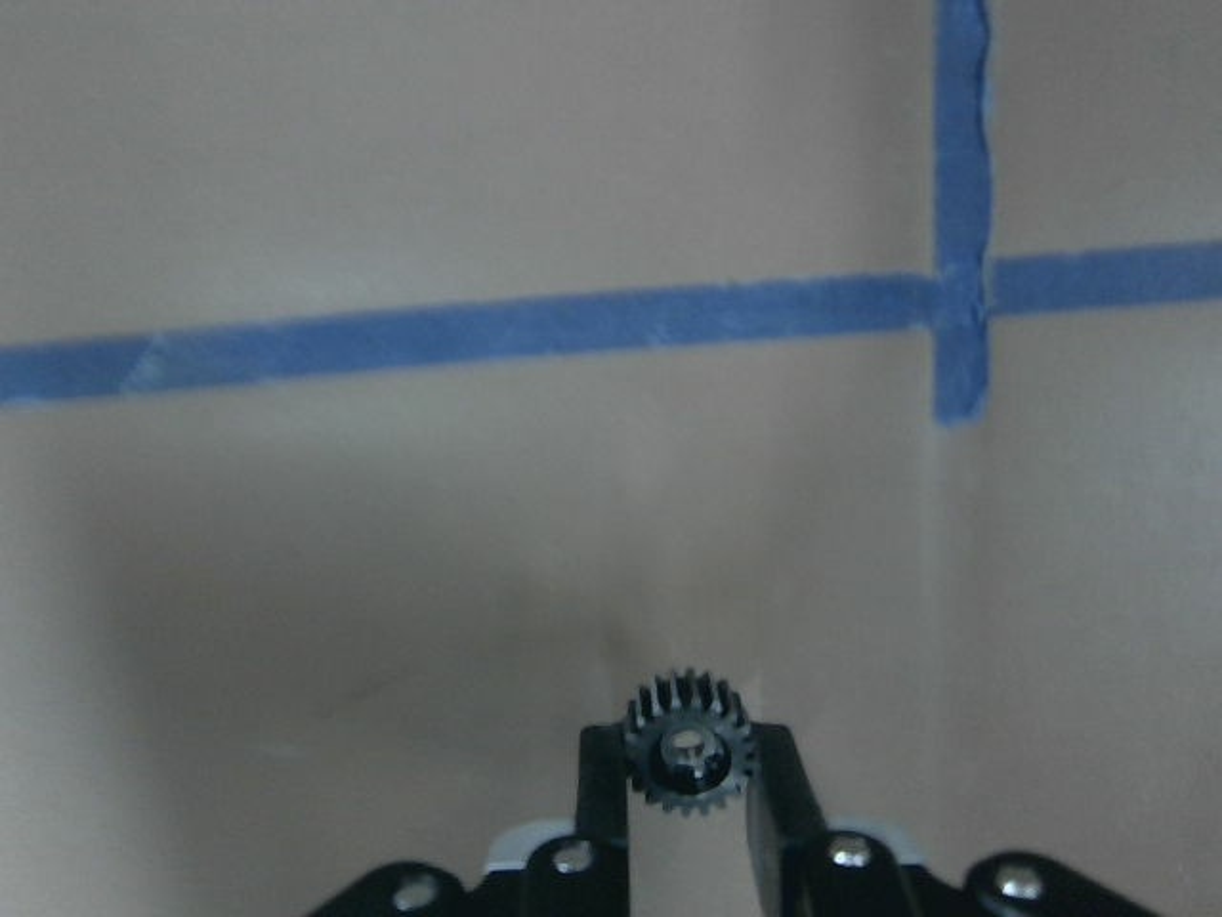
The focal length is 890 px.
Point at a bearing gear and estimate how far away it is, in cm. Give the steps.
Location: (690, 744)
Opposite edges: (676, 672), (701, 811)
Size in the image = sqrt((701 - 676)^2 + (811 - 672)^2) = 141 px
Real size ≈ 2.3 cm
Distance = focal length * real size / size in the image = 890 * 2.3 / 141 = 14.5 cm
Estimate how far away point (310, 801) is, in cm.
17.1
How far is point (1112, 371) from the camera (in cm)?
15.5
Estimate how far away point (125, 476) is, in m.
0.155
